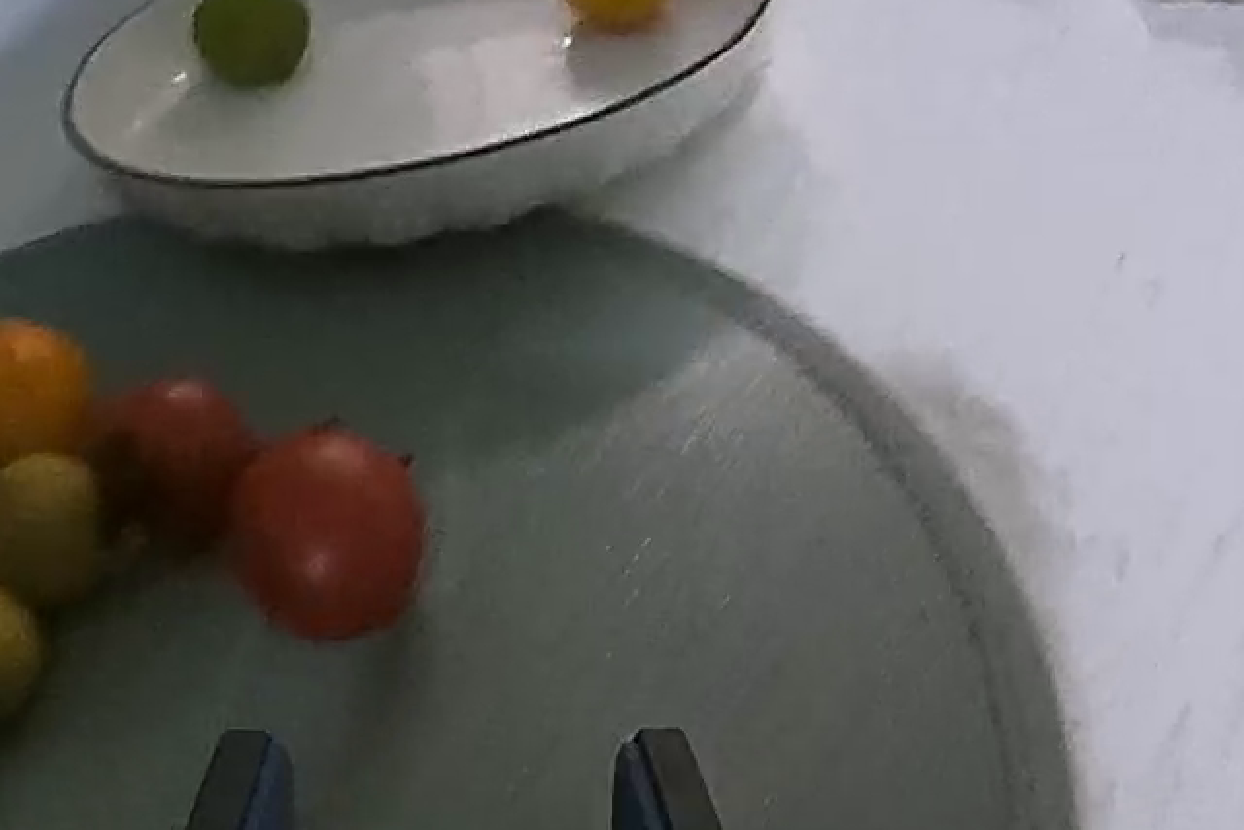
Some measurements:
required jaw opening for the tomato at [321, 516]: 1.1 inches
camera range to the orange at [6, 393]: 8.2 inches
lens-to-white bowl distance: 11.7 inches
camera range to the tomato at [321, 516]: 6.7 inches
